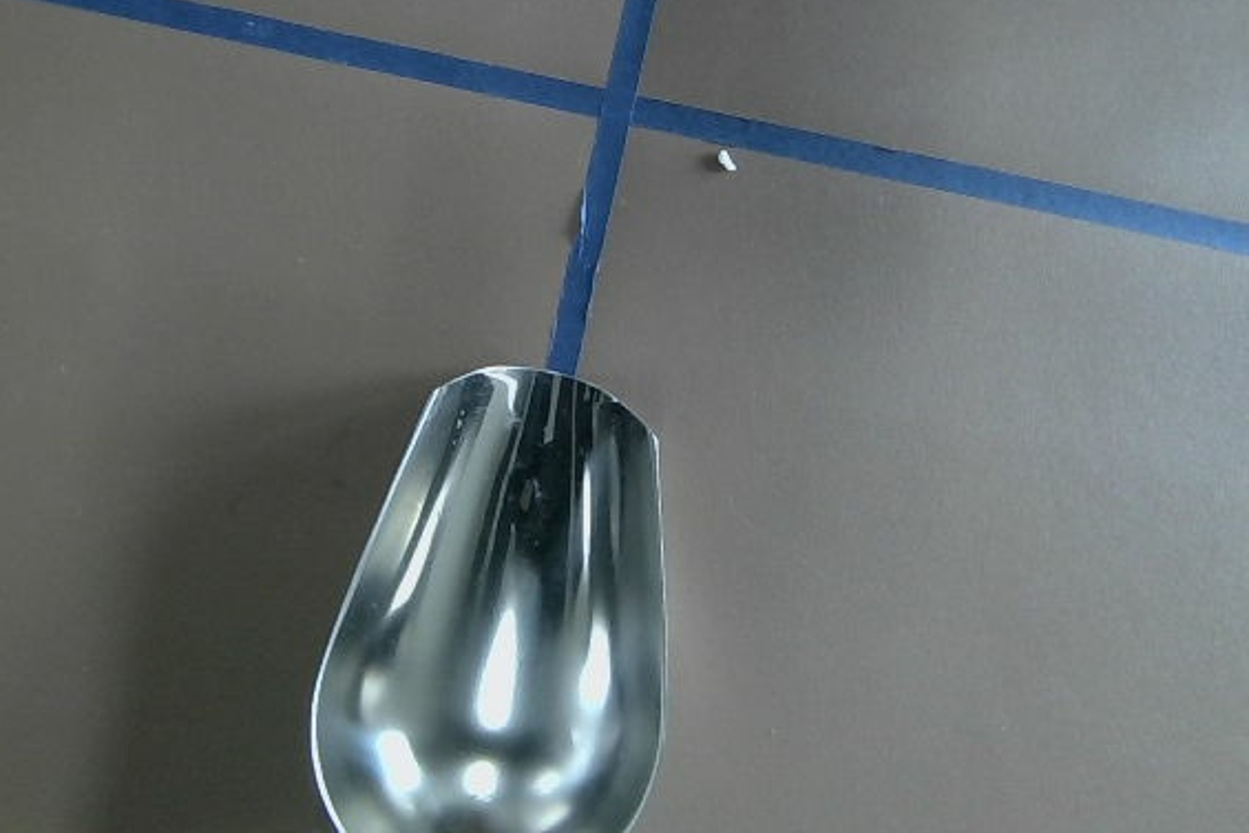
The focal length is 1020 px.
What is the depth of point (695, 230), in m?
0.333
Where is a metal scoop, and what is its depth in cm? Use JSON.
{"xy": [489, 701], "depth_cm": 29.9}
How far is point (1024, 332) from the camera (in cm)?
33.2
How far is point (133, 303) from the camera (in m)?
0.330
